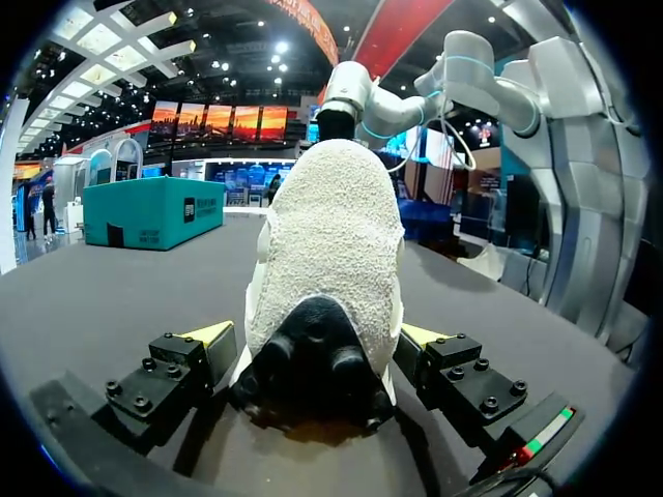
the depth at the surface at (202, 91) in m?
4.74 meters

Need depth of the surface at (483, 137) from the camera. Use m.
3.82 meters

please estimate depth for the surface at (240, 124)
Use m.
5.45 meters

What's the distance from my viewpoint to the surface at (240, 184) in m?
5.94 meters

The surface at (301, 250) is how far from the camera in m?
0.07 meters

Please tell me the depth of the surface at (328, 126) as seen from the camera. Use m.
0.36 meters

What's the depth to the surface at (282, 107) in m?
5.58 meters

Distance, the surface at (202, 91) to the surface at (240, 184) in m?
3.47 meters

